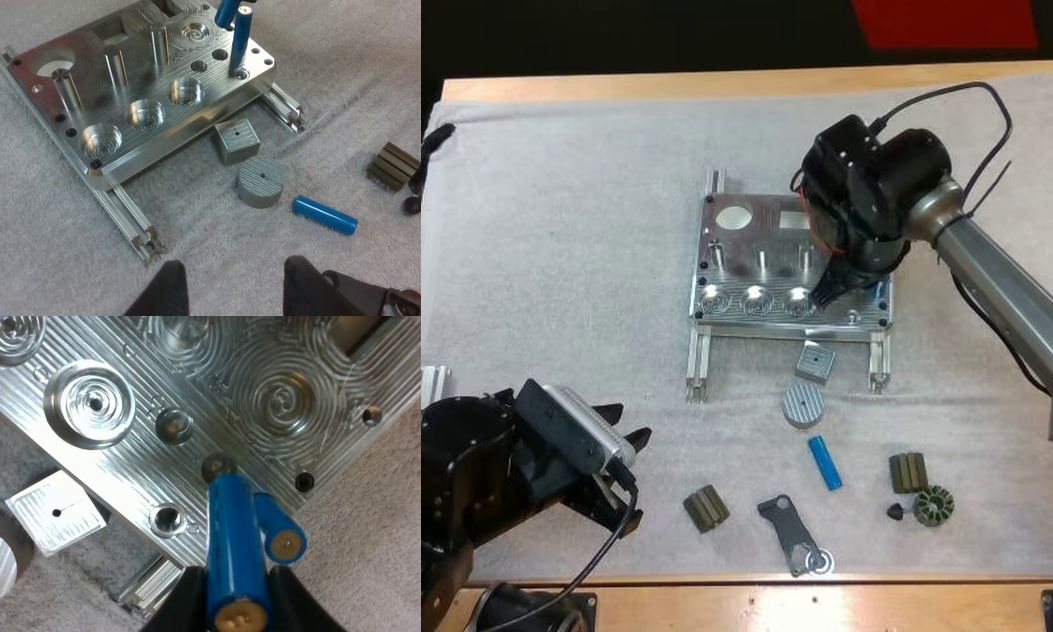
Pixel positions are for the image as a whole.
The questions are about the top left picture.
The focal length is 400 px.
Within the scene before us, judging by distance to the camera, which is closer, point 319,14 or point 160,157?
point 160,157

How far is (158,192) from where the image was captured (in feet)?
1.35

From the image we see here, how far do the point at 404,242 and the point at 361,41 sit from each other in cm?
28.2

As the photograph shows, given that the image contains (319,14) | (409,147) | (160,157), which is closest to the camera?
(160,157)

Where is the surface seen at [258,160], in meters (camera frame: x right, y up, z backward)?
(0.040, 0.005, -0.406)

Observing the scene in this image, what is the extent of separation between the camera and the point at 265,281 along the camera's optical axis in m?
0.37

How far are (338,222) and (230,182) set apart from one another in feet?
0.38

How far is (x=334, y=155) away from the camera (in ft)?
1.47

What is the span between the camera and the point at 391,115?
0.48 m

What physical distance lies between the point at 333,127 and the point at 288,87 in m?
0.07

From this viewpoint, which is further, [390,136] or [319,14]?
[319,14]

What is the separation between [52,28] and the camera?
1.715 feet

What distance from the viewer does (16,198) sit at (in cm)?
39.9

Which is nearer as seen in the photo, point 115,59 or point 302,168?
point 115,59

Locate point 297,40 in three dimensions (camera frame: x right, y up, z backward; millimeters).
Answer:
(105, 166, -539)

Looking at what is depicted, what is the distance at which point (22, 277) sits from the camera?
1.184ft

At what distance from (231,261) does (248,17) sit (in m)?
0.25

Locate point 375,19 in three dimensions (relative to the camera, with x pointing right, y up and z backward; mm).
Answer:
(220, 205, -568)

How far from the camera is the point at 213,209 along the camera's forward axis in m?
0.41

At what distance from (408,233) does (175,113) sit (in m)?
0.26

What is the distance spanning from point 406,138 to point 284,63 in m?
0.17

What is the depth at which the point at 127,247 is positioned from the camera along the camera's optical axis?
1.245 ft

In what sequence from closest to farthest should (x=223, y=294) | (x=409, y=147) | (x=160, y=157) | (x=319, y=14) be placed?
(x=223, y=294)
(x=160, y=157)
(x=409, y=147)
(x=319, y=14)
